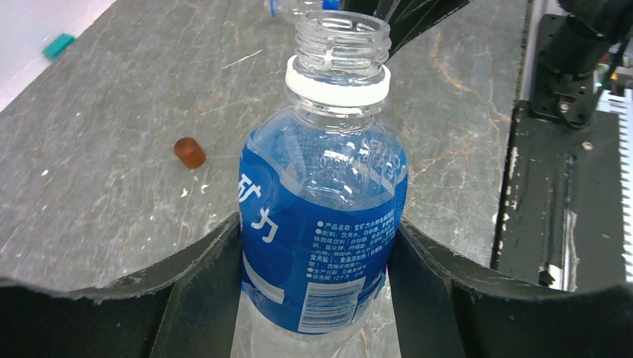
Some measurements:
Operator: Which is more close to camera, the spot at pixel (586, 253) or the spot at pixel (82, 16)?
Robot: spot at pixel (586, 253)
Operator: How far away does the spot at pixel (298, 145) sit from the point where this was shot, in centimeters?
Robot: 10
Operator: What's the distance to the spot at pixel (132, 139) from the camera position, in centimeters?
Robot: 44
